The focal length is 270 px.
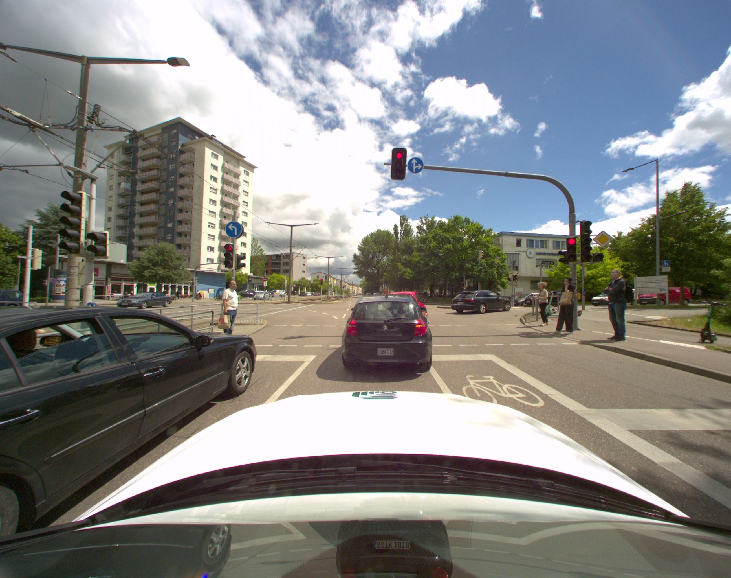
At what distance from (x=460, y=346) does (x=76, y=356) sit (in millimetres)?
6819

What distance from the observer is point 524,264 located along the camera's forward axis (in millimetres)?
42188

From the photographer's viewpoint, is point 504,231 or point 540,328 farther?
point 504,231

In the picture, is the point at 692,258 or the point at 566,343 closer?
the point at 566,343

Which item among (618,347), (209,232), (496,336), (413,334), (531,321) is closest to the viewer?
(413,334)

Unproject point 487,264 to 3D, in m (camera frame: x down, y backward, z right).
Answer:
(-2.97, -35.87, 15.27)

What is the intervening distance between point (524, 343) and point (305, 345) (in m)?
6.00

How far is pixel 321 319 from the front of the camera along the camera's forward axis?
1396 cm

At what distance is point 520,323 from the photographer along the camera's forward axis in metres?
11.7

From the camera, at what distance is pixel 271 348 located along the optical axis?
23.2ft

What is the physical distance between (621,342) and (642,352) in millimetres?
1601

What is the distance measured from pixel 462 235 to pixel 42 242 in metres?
79.8

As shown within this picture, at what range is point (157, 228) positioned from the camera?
65.5m

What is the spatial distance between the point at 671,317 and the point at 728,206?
460 inches

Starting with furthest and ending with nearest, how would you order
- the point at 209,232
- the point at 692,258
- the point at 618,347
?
the point at 209,232
the point at 692,258
the point at 618,347

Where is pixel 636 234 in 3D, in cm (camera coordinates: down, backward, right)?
(-376, -1993, 1941)

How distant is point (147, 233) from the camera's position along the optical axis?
65.3m

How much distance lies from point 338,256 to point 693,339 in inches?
2290

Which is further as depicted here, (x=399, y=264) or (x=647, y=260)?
(x=399, y=264)

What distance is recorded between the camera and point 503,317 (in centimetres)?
1409

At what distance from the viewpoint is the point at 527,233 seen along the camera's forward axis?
138ft

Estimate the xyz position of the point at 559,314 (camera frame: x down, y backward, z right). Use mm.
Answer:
(862, -8828, 6095)

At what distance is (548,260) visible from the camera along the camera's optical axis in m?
15.7
